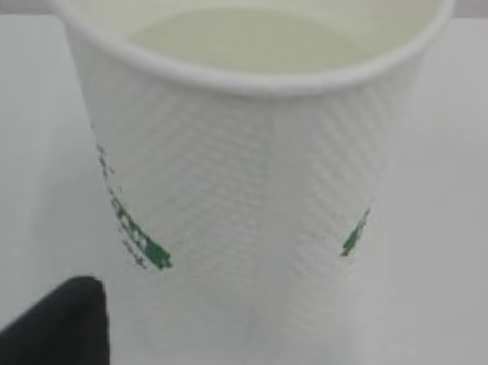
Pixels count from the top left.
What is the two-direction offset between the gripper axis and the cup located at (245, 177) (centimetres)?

Go 1.3 centimetres left and 2.3 centimetres up.

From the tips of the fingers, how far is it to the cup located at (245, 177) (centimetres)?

I'd put it at 2.8 centimetres.

